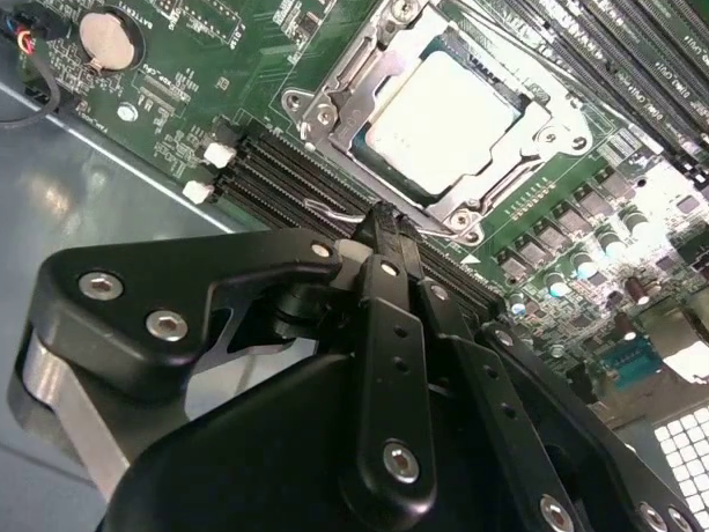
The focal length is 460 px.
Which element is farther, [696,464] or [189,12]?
[696,464]

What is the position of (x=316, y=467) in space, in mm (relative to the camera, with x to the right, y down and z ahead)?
(-5, 28, 64)

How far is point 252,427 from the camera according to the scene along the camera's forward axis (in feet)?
0.212

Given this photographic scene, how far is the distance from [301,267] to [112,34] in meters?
0.126

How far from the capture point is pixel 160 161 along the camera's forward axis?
0.196m

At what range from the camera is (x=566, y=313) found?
221 millimetres

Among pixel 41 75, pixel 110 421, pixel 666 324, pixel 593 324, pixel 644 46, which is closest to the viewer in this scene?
pixel 110 421

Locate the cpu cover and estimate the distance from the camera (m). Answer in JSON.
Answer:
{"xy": [356, 72], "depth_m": 0.160}

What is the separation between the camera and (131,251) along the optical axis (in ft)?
0.259

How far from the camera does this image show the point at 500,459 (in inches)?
2.83

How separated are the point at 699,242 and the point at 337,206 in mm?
151

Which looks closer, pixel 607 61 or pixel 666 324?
pixel 607 61

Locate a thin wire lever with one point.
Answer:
(351, 219)

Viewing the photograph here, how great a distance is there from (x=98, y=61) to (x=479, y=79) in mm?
139

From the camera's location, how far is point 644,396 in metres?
0.217

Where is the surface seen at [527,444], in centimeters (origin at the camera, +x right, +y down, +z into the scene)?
(2.9, 3.0, 7.7)

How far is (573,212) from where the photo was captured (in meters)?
0.181

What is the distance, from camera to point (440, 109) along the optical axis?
0.162m

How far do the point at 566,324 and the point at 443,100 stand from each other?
0.131m
